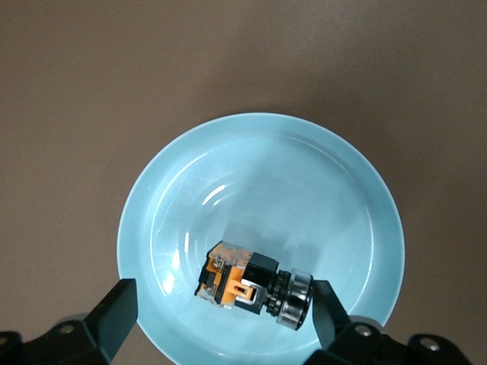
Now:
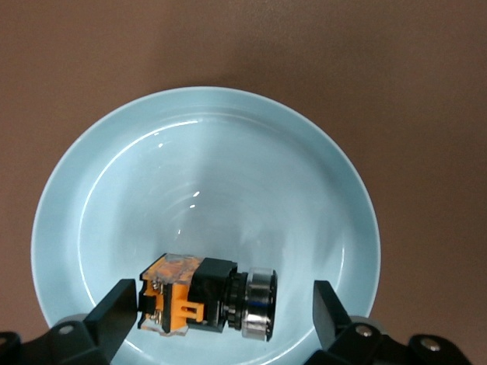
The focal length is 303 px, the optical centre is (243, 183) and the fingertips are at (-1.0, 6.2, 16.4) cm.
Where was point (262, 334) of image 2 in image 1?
[294, 324]
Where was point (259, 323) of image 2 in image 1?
[294, 314]
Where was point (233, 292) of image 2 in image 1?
[277, 284]
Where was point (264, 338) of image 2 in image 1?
[294, 328]
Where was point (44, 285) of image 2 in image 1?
[123, 255]
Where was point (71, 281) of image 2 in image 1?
[141, 255]
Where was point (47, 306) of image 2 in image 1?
[123, 269]
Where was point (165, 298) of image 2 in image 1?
[223, 276]
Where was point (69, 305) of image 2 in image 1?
[137, 271]
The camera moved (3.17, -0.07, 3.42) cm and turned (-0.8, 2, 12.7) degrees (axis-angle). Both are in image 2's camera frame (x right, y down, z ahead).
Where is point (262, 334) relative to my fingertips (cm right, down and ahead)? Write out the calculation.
Same point in image 1: (294, 324)
Lens distortion: small
Corrected for the turn = (294, 324) rotated by (0.8, -2, -12.7) degrees = (312, 305)
Shift in x = 312 - 262 = 50 px
Pixels from centre = 312 - 243 = 69 px
Depth = (focal length · move right - pixels from centre · move ahead) / shift = (303 · 3.17 - 69 · 3.42) / 50 = (960.51 - 235.98) / 50 = 724.53 / 50 = 14.5 cm
Right of the camera = (x - centre x) · depth / focal length = (262 - 243) · 14.5 / 303 = 0.9 cm
Down from the camera = (y - centre y) · depth / focal length = (334 - 183) · 14.5 / 303 = 7.2 cm
From the fingertips = (right, down, depth) - fingertips = (0.9, 7.2, 14.5) - (-1.0, 6.2, 16.4) = (1.9, 1.0, -1.9) cm
Would the fingertips close on that exact spot? yes
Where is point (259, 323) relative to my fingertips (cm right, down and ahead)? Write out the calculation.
Same point in image 1: (294, 314)
Lens distortion: small
Corrected for the turn = (294, 314) rotated by (0.8, -2, -12.7) degrees = (310, 295)
Shift in x = 310 - 259 = 51 px
Pixels from centre = 310 - 243 = 67 px
Depth = (focal length · move right - pixels from centre · move ahead) / shift = (303 · 3.17 - 67 · 3.42) / 51 = (960.51 - 229.14) / 51 = 731.37 / 51 = 14.3 cm
Right of the camera = (x - centre x) · depth / focal length = (259 - 243) · 14.3 / 303 = 0.8 cm
Down from the camera = (y - centre y) · depth / focal length = (323 - 183) · 14.3 / 303 = 6.6 cm
From the fingertips = (right, down, depth) - fingertips = (0.8, 6.6, 14.3) - (-1.0, 6.2, 16.4) = (1.8, 0.4, -2.1) cm
Would the fingertips close on that exact spot? yes
